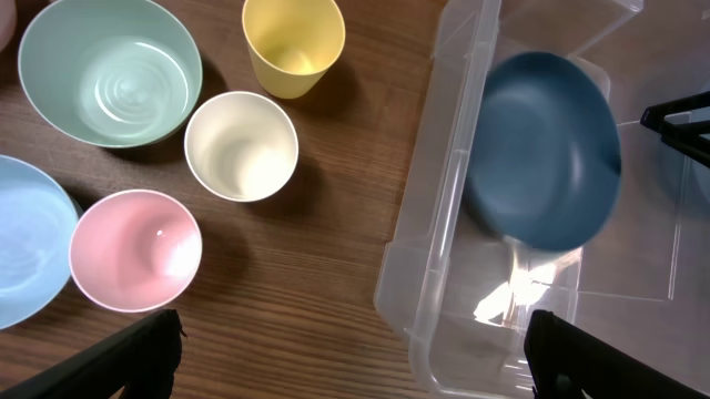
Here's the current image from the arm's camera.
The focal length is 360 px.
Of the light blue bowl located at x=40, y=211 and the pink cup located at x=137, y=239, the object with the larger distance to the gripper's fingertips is the light blue bowl.
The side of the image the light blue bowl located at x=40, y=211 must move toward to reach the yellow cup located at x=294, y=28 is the right.
